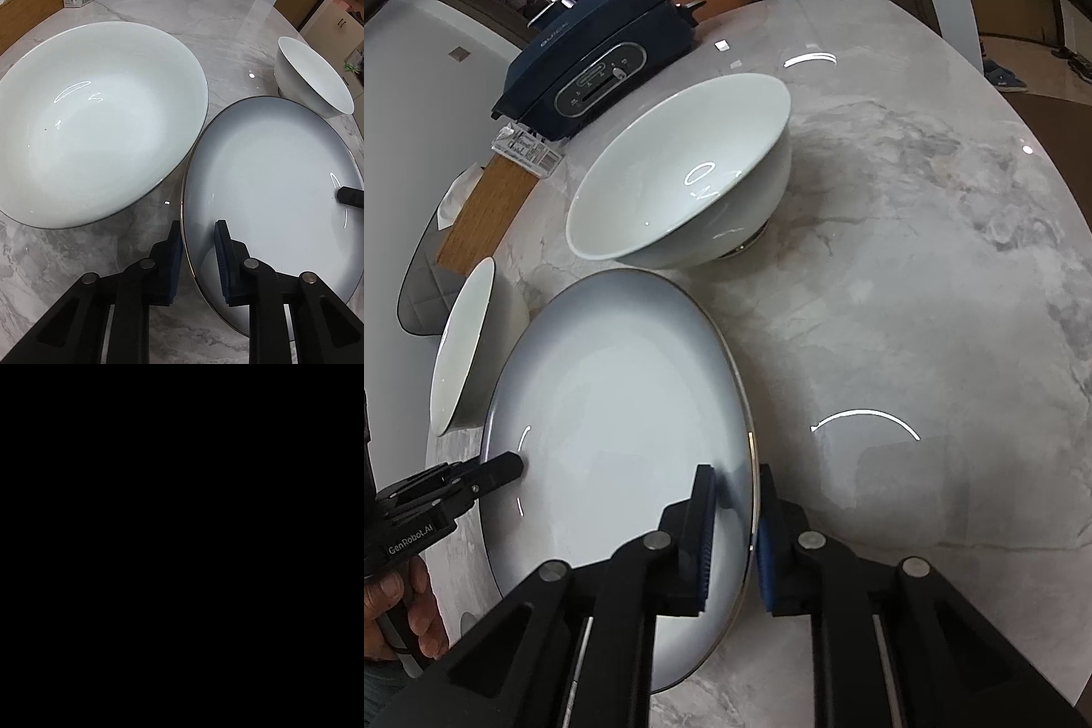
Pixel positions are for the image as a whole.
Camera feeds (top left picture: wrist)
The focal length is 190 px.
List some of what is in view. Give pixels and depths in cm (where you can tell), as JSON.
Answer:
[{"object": "wooden tissue box", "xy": [11, 25]}, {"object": "large white bowl", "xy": [89, 122], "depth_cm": 14.2}, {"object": "smaller white bowl", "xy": [313, 75], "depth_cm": 17.7}, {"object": "marble table", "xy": [33, 274]}, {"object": "grey plate", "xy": [272, 196], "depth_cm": 15.0}]

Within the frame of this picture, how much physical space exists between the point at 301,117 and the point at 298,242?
0.12 meters

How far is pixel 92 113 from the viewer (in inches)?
5.68

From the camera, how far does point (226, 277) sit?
7.2 cm

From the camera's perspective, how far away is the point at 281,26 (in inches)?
11.90

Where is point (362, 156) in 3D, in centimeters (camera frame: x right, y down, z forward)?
(28.8, -4.1, 20.6)

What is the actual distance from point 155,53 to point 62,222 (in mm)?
131

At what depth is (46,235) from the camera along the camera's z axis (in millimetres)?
112

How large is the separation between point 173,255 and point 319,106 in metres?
0.19

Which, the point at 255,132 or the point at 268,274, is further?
the point at 255,132

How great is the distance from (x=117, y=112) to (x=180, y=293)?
0.483 ft

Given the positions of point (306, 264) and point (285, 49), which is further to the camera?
point (285, 49)

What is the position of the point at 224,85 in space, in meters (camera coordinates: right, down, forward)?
(0.043, -0.101, 0.179)

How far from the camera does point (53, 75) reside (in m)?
0.12

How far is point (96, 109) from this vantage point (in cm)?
14.6

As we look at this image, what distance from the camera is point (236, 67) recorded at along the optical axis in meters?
0.20

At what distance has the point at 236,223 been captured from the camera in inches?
5.40

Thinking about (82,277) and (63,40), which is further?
(63,40)
